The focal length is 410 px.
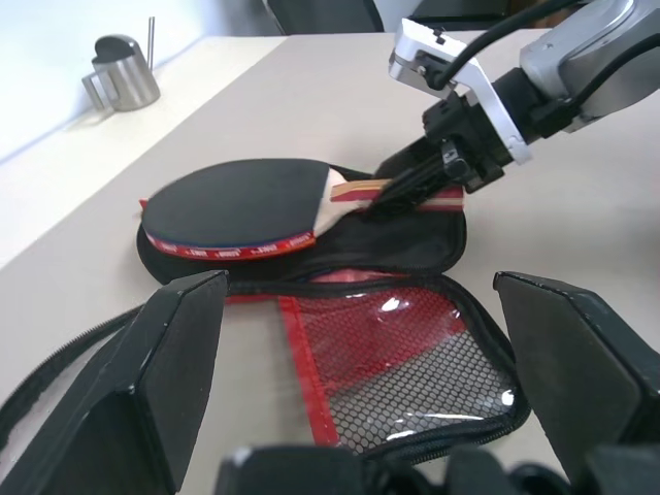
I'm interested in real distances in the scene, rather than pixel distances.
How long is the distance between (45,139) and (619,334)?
29.14 inches

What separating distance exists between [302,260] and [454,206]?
0.117 meters

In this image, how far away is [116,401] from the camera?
0.190ft

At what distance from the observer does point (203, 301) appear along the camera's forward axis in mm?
85

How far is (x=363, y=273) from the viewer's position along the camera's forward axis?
274 millimetres

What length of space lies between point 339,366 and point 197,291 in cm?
16.3

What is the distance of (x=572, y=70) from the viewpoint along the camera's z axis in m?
0.225

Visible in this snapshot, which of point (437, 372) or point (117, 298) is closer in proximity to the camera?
point (437, 372)

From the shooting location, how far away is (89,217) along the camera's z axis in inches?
16.34

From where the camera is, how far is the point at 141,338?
6.5 centimetres

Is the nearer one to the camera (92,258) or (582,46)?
(582,46)

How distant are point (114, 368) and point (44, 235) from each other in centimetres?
43.4

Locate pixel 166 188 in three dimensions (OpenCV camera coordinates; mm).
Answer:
(-149, -58, 370)

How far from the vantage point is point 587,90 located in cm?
22.6

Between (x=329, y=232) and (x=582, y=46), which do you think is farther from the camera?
(x=329, y=232)

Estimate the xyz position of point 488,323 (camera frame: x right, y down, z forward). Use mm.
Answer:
(93, 42, 236)

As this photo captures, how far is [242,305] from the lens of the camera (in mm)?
286

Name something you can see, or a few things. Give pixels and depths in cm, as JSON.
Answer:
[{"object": "open case", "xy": [413, 232], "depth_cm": 29.7}]
